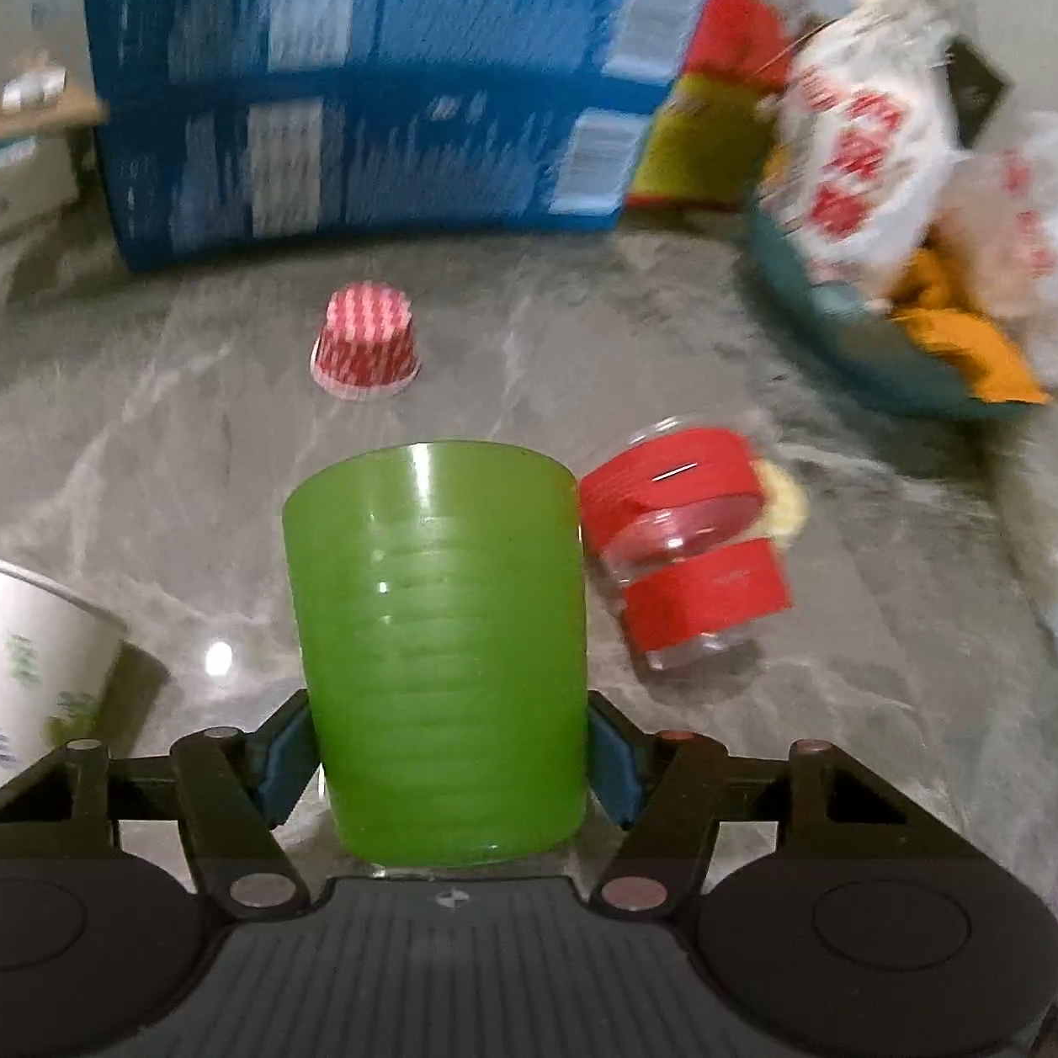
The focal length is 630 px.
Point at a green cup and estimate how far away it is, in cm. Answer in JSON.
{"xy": [435, 561], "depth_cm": 11.3}
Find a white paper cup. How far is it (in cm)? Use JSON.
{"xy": [14, 661], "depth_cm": 13.3}
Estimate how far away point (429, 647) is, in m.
0.112
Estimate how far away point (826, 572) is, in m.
0.249
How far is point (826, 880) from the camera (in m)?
0.054
